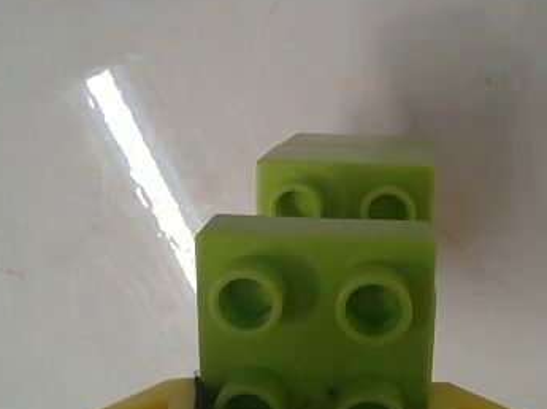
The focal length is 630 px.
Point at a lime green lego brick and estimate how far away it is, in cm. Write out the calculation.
Position in the image: (316, 176)
Opposite edges: (259, 174), (433, 178)
Size in pixels = sqrt((433 - 259)^2 + (178 - 174)^2) = 174 px
Actual size ≈ 3.3 cm
Depth = focal length * actual size / size in pixels = 630 * 3.3 / 174 = 11.9 cm
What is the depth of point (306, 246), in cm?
8.2
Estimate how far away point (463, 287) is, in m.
0.189
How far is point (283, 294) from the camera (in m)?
0.081
